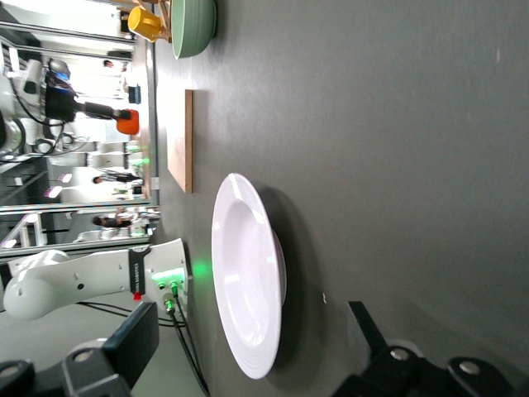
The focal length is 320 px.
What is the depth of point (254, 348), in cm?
33.0
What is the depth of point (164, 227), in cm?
128.6
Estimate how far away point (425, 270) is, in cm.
17.3
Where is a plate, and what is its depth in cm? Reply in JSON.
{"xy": [246, 254], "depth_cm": 39.7}
